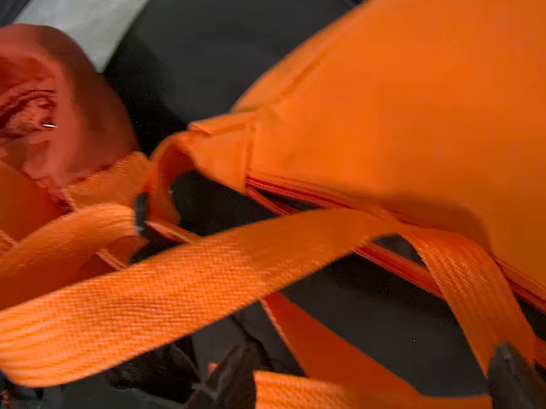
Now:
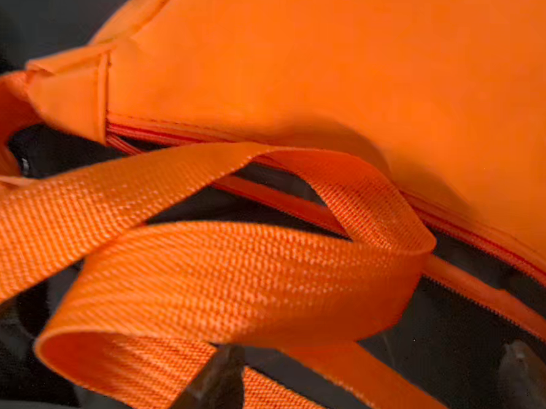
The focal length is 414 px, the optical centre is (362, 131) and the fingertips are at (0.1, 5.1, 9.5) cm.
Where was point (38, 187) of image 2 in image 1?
[202, 244]
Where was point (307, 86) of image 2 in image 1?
[421, 162]
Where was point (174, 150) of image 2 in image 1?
[304, 217]
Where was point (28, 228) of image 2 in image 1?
[194, 279]
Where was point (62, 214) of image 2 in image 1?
[219, 271]
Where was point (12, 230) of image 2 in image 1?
[183, 279]
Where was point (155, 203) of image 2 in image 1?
[289, 273]
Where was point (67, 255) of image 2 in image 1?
[222, 309]
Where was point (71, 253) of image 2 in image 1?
[225, 308]
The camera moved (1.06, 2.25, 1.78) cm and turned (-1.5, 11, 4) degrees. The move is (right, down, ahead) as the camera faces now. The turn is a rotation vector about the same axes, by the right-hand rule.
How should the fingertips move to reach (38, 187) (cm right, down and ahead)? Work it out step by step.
Same point in image 1: (202, 244)
Lens distortion: small
Corrected for the turn = (202, 244) rotated by (1.5, -11, -4) degrees = (113, 258)
Shift in x = 113 - 38 = 75 px
Pixels from centre = 113 - 362 = -249 px
Depth = (focal length * move right - pixels from centre * move ahead) / shift = (414 * 1.06 - (-249) * 1.78) / 75 = (438.84 - (-443.22)) / 75 = 882.06 / 75 = 11.8 cm
Right of the camera = (x - centre x) * depth / focal length = (38 - 362) * 11.8 / 414 = -9.2 cm
Down from the camera = (y - centre y) * depth / focal length = (187 - 131) * 11.8 / 414 = 1.6 cm
Offset = (right, down, depth) - fingertips = (-9.2, 1.6, 11.8) - (0.1, 5.1, 9.5) = (-9.3, -3.5, 2.3) cm
Between the fingers? no
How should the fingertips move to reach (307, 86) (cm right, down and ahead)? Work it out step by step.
Same point in image 1: (421, 162)
Lens distortion: small, but non-square pixels can throw off triangulation
Depth ~ 14.7 cm
Right of the camera = (x - centre x) * depth / focal length = (307 - 362) * 14.7 / 414 = -2.0 cm
Down from the camera = (y - centre y) * depth / focal length = (86 - 131) * 14.7 / 414 = -1.6 cm
Offset = (right, down, depth) - fingertips = (-2.0, -1.6, 14.7) - (0.1, 5.1, 9.5) = (-2.1, -6.7, 5.2) cm
Between the fingers? no
